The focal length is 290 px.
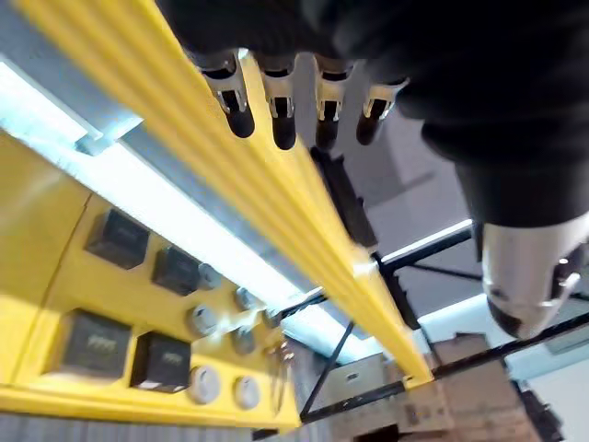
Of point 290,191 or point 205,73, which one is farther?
point 290,191

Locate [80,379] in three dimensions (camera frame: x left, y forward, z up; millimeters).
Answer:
(350, 455, -225)

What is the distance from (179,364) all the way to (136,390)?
96 mm

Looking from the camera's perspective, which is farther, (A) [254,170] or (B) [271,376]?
(B) [271,376]

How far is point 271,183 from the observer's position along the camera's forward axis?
8.64 inches

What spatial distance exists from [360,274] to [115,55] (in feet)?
0.948

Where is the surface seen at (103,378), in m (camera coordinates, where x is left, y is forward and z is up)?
(0.327, 0.477, -0.232)

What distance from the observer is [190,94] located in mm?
168

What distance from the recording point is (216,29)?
0.064 metres

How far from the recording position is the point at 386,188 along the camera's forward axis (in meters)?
1.186

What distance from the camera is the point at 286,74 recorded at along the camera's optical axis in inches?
3.46

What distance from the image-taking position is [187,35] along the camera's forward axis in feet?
0.217

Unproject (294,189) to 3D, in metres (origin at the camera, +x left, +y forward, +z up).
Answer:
(0.005, 0.228, 0.039)

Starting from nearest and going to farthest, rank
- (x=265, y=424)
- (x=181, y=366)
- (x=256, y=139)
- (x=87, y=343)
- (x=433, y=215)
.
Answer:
(x=256, y=139) → (x=87, y=343) → (x=181, y=366) → (x=265, y=424) → (x=433, y=215)

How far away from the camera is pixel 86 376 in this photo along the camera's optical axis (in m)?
0.461

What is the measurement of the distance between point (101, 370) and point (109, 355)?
26 millimetres

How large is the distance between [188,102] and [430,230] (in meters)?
1.435

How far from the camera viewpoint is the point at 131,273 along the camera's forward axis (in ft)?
2.163

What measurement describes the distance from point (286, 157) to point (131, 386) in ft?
1.743

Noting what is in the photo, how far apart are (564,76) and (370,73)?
61 mm

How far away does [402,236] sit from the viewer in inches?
56.31

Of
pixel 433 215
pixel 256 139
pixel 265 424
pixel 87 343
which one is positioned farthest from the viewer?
pixel 433 215

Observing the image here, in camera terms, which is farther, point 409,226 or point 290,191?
point 409,226
